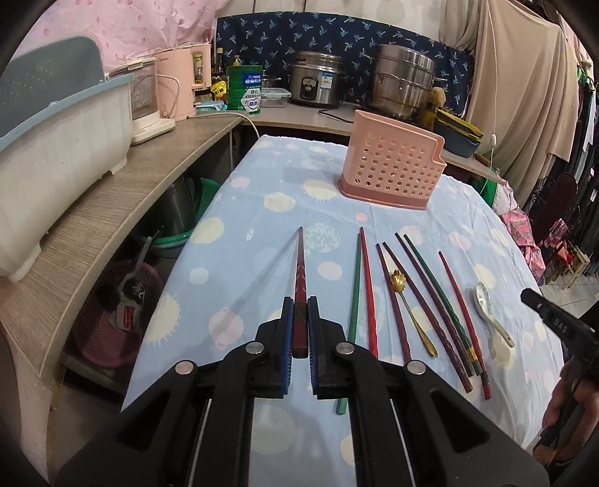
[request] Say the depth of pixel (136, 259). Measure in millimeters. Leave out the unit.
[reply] 460
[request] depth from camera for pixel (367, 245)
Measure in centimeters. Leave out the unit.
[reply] 31.2
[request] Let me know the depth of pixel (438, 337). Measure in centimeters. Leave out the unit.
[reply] 21.8
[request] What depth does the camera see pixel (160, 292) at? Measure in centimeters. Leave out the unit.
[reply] 46.9
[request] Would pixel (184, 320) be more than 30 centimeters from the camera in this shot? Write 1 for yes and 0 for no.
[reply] 0
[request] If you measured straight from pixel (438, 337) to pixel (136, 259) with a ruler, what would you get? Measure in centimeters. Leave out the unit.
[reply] 61.6
